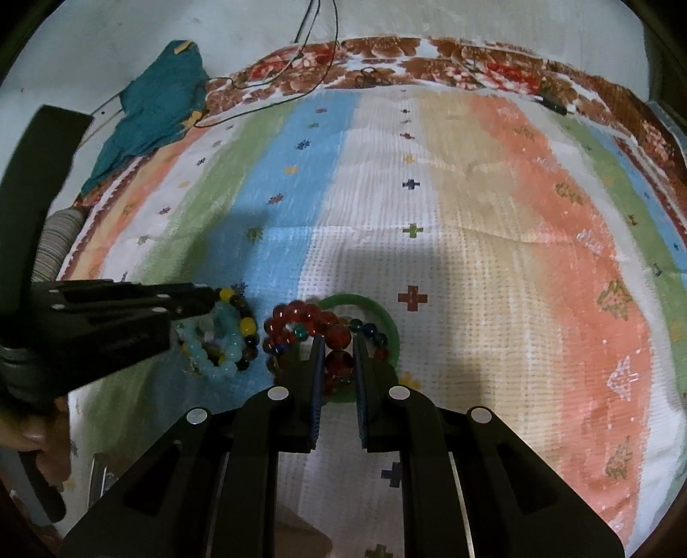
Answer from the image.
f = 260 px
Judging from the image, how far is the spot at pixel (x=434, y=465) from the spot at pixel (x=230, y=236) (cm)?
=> About 25.6 centimeters, straight-line.
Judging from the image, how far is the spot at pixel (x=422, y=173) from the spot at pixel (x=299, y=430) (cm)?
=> About 25.3 centimeters, straight-line.
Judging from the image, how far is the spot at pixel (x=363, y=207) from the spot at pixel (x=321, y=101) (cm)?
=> About 33.2 centimeters, straight-line.
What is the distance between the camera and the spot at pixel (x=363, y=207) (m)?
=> Estimated at 0.230 meters.
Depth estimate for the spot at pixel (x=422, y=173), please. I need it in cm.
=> Depth: 24.6 centimeters.
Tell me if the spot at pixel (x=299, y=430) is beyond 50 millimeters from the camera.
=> yes
